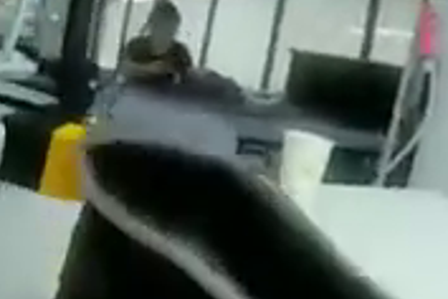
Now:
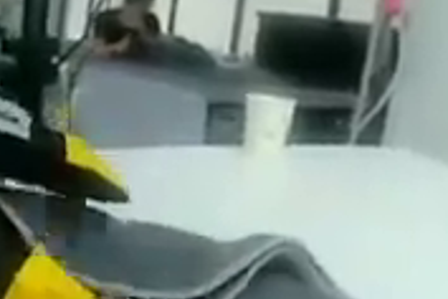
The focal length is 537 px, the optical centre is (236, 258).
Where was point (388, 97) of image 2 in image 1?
[417, 140]
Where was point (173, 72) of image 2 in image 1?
[204, 105]
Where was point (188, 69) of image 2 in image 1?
[219, 103]
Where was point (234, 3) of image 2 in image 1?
[267, 40]
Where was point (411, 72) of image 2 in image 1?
[441, 115]
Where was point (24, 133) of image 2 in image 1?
moved
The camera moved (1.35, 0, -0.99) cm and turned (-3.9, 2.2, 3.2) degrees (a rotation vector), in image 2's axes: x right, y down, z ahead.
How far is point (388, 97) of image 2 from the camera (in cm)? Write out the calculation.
In image 1: (417, 140)
Lens distortion: too large to triangulate
Depth ≈ 261.7 cm
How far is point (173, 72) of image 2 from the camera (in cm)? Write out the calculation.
In image 1: (204, 105)
Lens distortion: too large to triangulate
Depth ≈ 231.0 cm
